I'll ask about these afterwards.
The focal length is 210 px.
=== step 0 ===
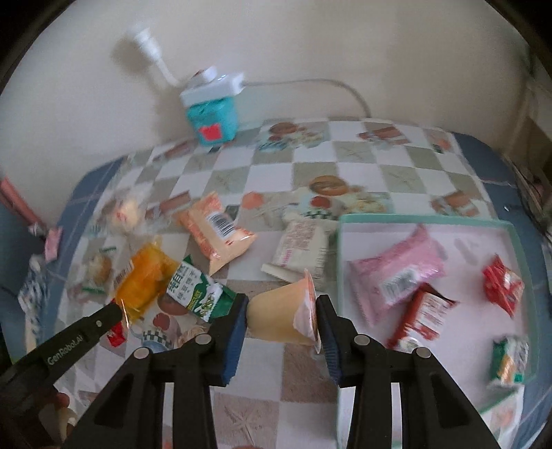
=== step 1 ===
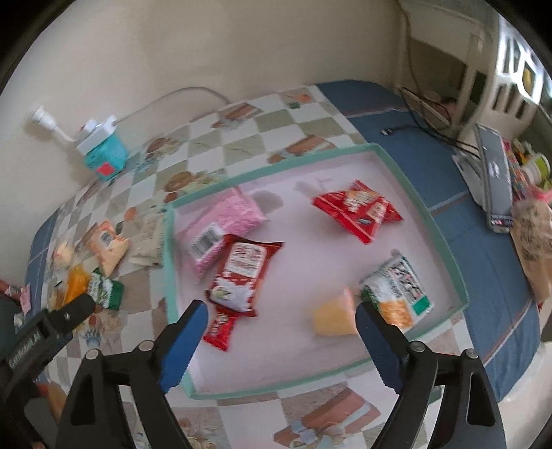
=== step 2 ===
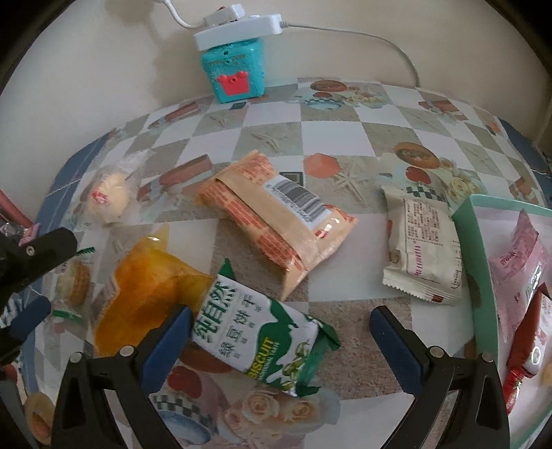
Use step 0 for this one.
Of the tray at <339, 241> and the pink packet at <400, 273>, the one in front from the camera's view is the pink packet.
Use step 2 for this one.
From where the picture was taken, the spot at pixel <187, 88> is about 27.8 cm away.
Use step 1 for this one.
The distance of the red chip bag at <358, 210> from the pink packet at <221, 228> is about 13.7 cm.
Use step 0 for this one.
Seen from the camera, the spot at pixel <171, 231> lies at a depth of 27.5 cm.
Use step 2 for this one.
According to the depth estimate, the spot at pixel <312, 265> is 11.5 cm from the camera.
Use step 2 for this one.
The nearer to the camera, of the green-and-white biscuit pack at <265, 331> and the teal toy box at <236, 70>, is the green-and-white biscuit pack.
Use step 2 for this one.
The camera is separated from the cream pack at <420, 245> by 11.0 cm.
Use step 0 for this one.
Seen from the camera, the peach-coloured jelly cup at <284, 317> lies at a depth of 9.3 cm.
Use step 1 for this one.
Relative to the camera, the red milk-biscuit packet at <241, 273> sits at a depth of 19.6 cm.
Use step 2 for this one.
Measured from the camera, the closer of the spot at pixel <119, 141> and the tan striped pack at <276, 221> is the tan striped pack at <276, 221>.
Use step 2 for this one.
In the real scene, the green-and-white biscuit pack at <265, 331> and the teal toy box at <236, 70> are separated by 29.1 cm, point to point.
